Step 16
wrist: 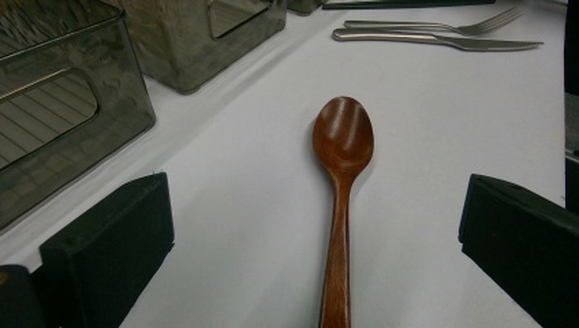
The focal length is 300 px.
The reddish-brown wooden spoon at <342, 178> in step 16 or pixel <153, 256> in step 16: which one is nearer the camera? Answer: pixel <153, 256> in step 16
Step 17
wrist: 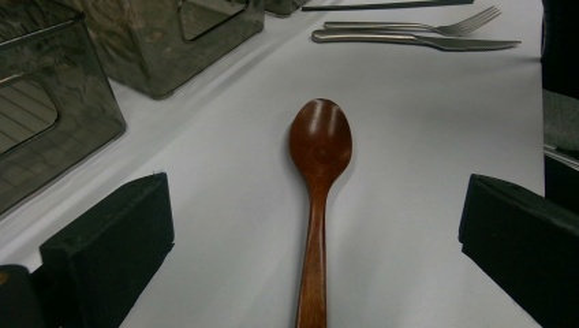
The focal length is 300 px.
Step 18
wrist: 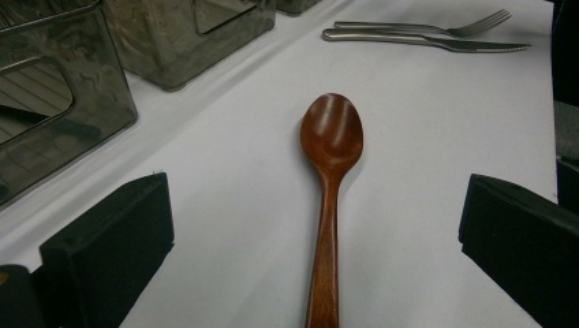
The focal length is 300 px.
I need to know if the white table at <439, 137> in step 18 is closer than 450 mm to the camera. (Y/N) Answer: Y
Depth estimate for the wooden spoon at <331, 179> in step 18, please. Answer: 169 mm
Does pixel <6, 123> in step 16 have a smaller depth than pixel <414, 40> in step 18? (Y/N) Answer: Y
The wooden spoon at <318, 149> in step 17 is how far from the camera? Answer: 186 mm
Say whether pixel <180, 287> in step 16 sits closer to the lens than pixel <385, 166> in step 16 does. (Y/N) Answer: Y
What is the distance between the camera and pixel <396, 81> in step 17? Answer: 266 mm
